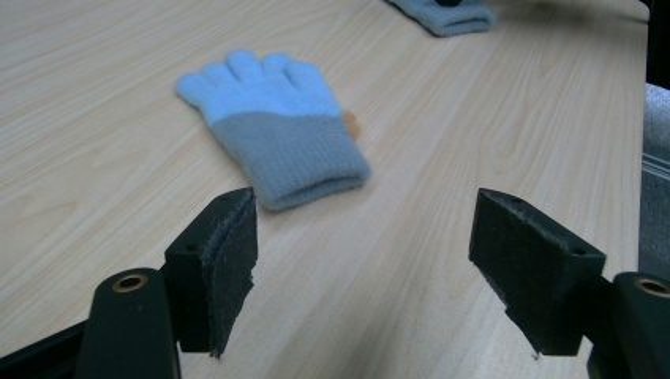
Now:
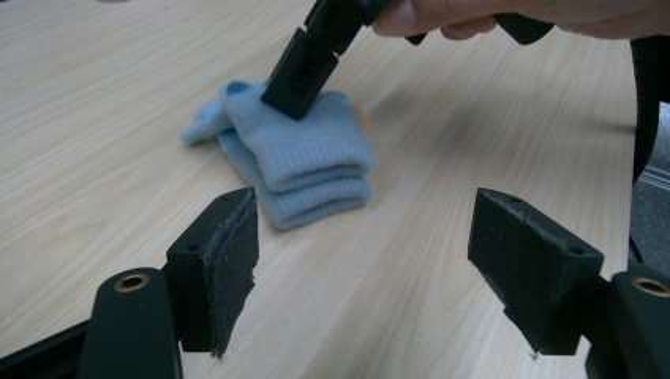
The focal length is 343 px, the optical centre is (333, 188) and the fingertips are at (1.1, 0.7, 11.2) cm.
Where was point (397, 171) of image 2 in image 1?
[397, 149]
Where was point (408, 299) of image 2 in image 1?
[411, 287]
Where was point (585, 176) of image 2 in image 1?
[594, 156]
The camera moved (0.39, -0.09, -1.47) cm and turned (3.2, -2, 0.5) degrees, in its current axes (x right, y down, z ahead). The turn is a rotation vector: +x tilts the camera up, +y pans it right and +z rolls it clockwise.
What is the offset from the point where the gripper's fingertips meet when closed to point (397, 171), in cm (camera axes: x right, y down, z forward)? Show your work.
In image 1: (397, 149)
Lens distortion: small
Without the rotation = (397, 149) rotated by (-3.2, 2, -0.5) degrees = (409, 167)
Disparity in x = 409 - 397 = 12 px
Pixels from centre = 409 - 333 = 76 px
Depth = (focal length · move right - pixels from centre · move ahead) / disparity = (343 · 0.39 - 76 · (-1.47)) / 12 = (133.77 - (-111.72)) / 12 = 245.49 / 12 = 20.5 cm
Right of the camera = (x - centre x) · depth / focal length = (397 - 333) · 20.5 / 343 = 3.8 cm
Down from the camera = (y - centre y) · depth / focal length = (171 - 188) · 20.5 / 343 = -1.0 cm
From the fingertips = (right, down, depth) - fingertips = (3.8, -1.0, 20.5) - (1.1, 0.7, 11.2) = (2.7, -1.7, 9.3) cm
Between the fingers? no
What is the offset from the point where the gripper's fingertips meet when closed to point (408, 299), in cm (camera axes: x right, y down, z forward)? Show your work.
In image 1: (411, 287)
Lens distortion: small
Without the rotation = (411, 287) rotated by (-3.2, 2, -0.5) degrees = (426, 308)
Disparity in x = 426 - 408 = 18 px
Pixels from centre = 426 - 333 = 93 px
Depth = (focal length · move right - pixels from centre · move ahead) / disparity = (343 · 0.39 - 93 · (-1.47)) / 18 = (133.77 - (-136.71)) / 18 = 270.48 / 18 = 15.0 cm
Right of the camera = (x - centre x) · depth / focal length = (408 - 333) · 15.0 / 343 = 3.3 cm
Down from the camera = (y - centre y) · depth / focal length = (299 - 188) · 15.0 / 343 = 4.9 cm
From the fingertips = (right, down, depth) - fingertips = (3.3, 4.9, 15.0) - (1.1, 0.7, 11.2) = (2.2, 4.2, 3.8) cm
Between the fingers? no
